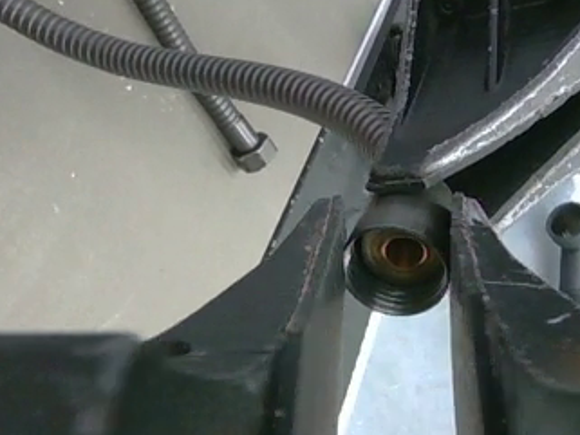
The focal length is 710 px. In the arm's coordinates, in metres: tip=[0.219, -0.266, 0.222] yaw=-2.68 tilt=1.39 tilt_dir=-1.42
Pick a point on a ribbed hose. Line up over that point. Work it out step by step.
Ribbed hose: at (304, 96)
Going straight down, the gripper lands at: (396, 216)
Error right in the image ≈ 0.003 m
Error up in the image ≈ 0.034 m
Image right, in the arm's axes = (cos(yaw), sin(yaw)) = (cos(-2.68), sin(-2.68)) = (-0.895, -0.445)
Image up, in the arm's axes = (-sin(yaw), cos(yaw)) = (0.445, -0.895)
Move = error right × image right + error up × image up = 0.003 × (-0.895, -0.445) + 0.034 × (0.445, -0.895) = (0.012, -0.032) m
Target = tip + move = (0.219, -0.266) + (0.012, -0.032) = (0.231, -0.298) m
Distance to move = √(0.012² + (-0.032)²) = 0.034 m
Already lined up (within 0.02 m)? 0.034 ≥ 0.02, so no
